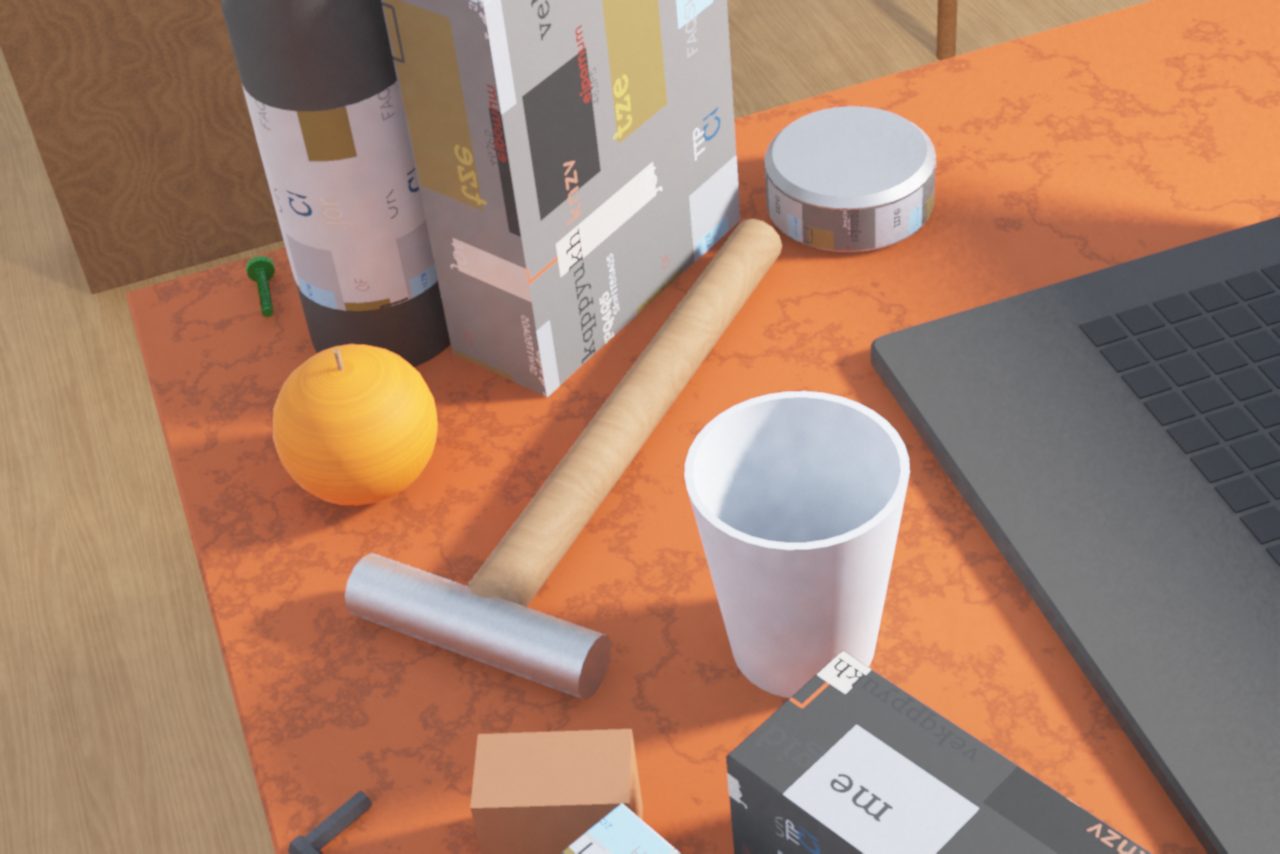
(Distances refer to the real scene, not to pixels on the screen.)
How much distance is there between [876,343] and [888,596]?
0.144 metres

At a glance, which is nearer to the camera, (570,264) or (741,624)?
(741,624)

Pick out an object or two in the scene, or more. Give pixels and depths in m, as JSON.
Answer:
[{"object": "block", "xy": [550, 787], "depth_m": 0.658}, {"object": "cup", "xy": [798, 496], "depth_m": 0.745}]

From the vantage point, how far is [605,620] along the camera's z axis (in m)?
0.775

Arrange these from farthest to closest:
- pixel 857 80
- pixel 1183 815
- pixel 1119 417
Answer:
pixel 857 80 → pixel 1119 417 → pixel 1183 815

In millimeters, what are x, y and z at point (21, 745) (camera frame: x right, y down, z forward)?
(-639, 329, 1945)

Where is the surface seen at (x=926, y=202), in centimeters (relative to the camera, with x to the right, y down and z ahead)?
(14.2, -11.1, 93.4)

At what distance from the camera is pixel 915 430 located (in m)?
0.840

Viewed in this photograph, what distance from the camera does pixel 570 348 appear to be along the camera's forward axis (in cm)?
87.7

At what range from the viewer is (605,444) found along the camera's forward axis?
2.676 feet

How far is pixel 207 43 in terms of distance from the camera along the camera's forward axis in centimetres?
231.4

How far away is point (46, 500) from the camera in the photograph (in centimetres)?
220.9

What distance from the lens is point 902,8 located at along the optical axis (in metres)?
2.832

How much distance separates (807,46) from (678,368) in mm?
2011

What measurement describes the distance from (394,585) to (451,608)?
0.092 feet

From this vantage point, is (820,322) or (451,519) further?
(820,322)

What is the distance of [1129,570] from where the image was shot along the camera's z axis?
0.755 m

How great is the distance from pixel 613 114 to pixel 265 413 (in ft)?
0.713
